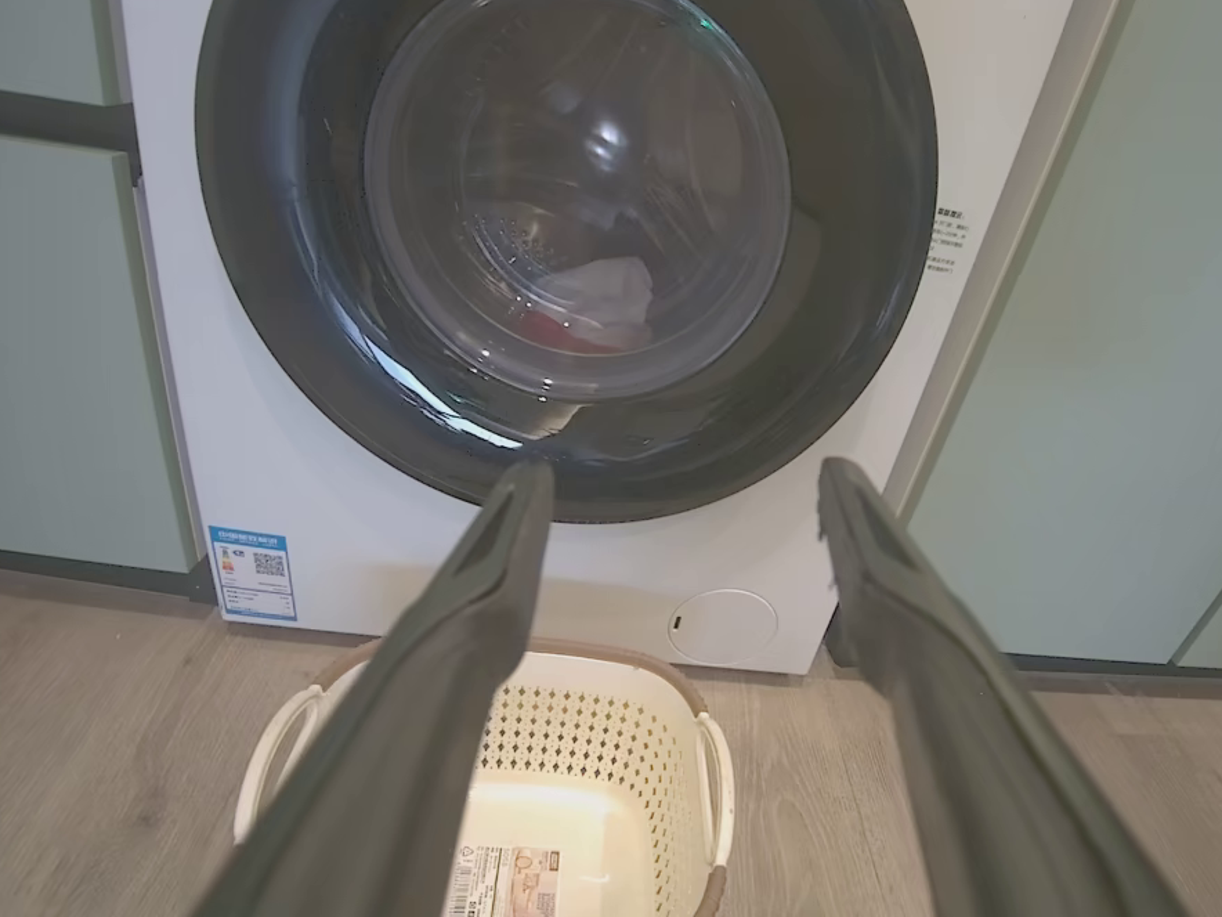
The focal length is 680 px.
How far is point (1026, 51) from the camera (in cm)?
45.0
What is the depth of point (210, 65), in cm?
39.5
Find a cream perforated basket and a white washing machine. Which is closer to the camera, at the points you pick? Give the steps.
Cream perforated basket: pixel (602, 787), depth ≈ 59.8 cm
White washing machine: pixel (577, 165), depth ≈ 48.6 cm
Comparison: 48.6 < 59.8
Closer to the camera: white washing machine
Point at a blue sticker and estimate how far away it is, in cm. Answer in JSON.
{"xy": [250, 562], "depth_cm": 62.4}
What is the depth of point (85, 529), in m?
0.596
